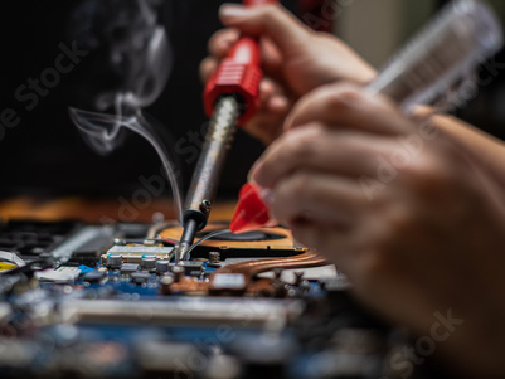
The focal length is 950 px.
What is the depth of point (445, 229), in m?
0.352
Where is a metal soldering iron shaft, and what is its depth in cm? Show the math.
Location: (208, 170)
Edges: (180, 260), (232, 95)
Apparent span = √((232 - 180)² + (260 - 95)²) = 173 px
Real span ≈ 8.7 cm
Distance = focal length · real span / apparent span = 950 · 8.7 / 173 = 47.8 cm
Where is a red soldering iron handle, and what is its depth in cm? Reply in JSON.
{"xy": [241, 63], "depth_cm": 55.8}
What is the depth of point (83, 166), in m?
0.693
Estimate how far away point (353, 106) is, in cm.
35.7
